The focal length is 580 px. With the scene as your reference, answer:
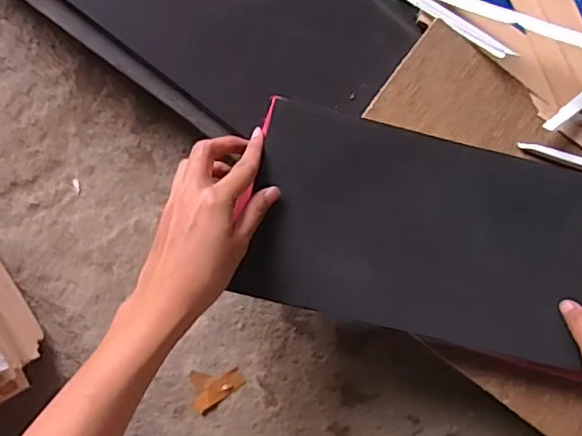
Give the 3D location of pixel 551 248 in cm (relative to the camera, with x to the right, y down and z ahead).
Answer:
(20.8, 2.4, 44.5)

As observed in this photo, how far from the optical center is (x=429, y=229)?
17.93 inches

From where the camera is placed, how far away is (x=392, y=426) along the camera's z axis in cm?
51.8

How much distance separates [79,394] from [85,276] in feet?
0.65

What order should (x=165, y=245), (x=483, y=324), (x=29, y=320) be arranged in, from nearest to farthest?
1. (x=165, y=245)
2. (x=483, y=324)
3. (x=29, y=320)

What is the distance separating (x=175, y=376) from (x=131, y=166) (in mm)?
191

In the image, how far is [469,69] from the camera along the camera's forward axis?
47.5 centimetres

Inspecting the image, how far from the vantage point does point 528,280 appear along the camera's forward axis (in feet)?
1.46

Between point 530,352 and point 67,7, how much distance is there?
461 millimetres

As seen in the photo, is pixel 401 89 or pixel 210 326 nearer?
pixel 401 89

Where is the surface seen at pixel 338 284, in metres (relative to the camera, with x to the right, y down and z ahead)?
(0.038, 0.052, 0.447)

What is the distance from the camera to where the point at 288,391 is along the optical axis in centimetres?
52.5

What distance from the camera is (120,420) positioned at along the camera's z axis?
13.58 inches

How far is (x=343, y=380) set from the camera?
0.52 metres

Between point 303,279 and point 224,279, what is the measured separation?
2.77 inches

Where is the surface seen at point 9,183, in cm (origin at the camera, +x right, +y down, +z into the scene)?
(-24.2, -3.0, 53.8)

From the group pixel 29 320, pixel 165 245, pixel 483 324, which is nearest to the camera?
pixel 165 245

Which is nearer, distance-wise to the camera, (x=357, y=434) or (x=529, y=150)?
(x=529, y=150)

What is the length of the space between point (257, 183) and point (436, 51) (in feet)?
0.62

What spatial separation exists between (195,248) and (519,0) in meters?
0.35

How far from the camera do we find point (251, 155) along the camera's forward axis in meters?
0.44

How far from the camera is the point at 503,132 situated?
18.54 inches

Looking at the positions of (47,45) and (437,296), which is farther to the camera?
(47,45)
